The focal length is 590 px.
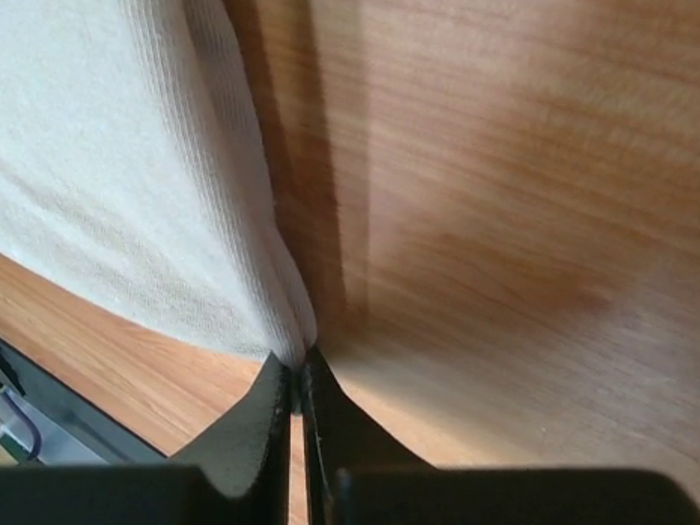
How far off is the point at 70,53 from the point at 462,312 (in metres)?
0.084

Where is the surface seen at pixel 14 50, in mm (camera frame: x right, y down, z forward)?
(-66, -42, 111)

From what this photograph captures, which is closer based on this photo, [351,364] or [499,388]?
[499,388]

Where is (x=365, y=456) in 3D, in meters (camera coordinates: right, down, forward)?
(0.002, 0.027, 0.080)

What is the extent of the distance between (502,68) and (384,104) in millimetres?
18

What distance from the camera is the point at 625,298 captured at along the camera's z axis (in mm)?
85

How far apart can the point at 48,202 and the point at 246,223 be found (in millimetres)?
79

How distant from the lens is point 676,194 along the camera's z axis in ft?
0.231

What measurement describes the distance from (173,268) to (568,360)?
89 millimetres

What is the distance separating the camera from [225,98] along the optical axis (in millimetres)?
94

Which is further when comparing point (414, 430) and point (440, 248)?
point (414, 430)

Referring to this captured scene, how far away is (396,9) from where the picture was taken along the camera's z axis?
7.3 cm

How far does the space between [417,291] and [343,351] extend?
0.036 m

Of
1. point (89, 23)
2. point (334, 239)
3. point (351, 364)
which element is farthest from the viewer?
point (351, 364)

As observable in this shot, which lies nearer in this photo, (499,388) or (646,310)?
(646,310)

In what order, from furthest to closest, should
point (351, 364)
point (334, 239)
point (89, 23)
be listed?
point (351, 364) > point (334, 239) > point (89, 23)

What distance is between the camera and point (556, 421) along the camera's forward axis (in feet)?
0.367

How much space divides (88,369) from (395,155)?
0.890ft

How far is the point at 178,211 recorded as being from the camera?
0.377 ft

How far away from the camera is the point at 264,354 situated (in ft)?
0.473

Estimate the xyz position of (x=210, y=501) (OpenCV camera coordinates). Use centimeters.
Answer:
(-0.9, 1.5, 3.5)

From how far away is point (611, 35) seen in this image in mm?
63

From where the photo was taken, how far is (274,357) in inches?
5.10
